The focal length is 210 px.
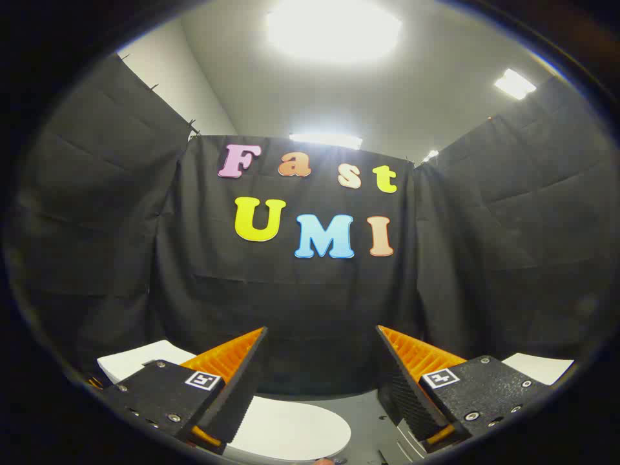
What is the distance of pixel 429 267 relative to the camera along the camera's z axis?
107.4cm

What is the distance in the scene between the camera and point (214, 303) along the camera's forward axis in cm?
108.8

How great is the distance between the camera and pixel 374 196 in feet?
4.736

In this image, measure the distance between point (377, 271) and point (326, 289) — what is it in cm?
34.6

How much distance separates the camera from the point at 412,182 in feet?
4.862

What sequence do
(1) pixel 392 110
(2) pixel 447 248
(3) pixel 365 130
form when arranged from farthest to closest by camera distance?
(3) pixel 365 130 → (1) pixel 392 110 → (2) pixel 447 248

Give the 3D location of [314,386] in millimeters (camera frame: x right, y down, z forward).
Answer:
(3, 1084, 973)

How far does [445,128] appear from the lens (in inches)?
85.75

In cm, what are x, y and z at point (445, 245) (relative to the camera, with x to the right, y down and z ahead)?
(76.7, 7.9, 102.3)

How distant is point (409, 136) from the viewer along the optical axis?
2602 millimetres

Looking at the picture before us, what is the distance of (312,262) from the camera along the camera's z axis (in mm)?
1243

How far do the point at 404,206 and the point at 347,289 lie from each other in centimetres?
79.3

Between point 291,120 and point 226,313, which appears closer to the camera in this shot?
point 226,313

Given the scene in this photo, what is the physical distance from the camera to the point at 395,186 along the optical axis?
1494mm

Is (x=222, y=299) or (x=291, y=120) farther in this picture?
(x=291, y=120)

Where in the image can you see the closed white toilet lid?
(290, 429)

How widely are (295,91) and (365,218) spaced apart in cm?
215.4

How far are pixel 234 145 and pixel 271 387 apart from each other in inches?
76.53
